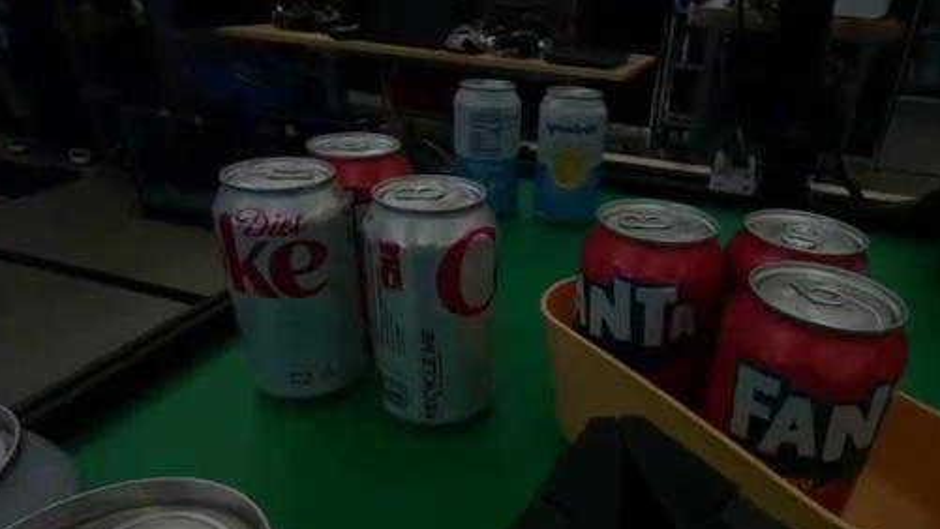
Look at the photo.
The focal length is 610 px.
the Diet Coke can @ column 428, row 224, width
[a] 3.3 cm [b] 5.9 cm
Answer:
[b]
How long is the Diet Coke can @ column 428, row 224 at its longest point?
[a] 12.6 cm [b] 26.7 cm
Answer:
[a]
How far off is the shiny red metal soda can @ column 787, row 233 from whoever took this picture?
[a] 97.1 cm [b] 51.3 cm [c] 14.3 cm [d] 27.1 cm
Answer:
[d]
